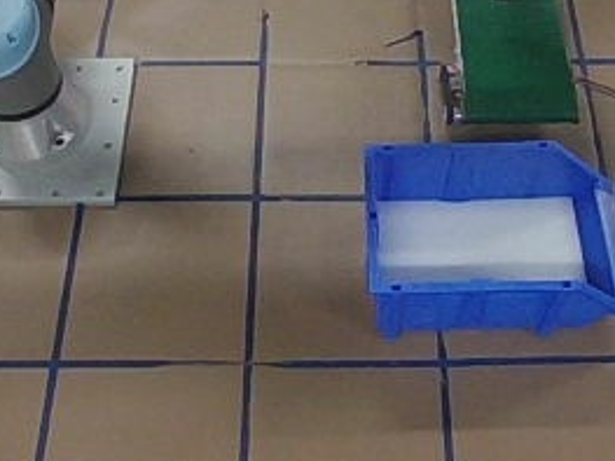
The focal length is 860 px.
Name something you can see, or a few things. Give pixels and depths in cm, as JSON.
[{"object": "white foam pad right bin", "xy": [422, 239], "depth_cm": 111.4}]
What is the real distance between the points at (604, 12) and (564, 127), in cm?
24.8
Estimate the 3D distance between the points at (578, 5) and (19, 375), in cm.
97.8
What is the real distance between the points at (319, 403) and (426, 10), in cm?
65.6
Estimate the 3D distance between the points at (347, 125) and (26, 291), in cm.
49.2
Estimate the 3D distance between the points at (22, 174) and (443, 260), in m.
0.587
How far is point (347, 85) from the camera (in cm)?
127.8
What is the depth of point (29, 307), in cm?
110.3
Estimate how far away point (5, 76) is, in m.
1.050
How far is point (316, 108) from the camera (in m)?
1.255
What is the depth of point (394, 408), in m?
1.035
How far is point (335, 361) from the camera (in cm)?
106.3
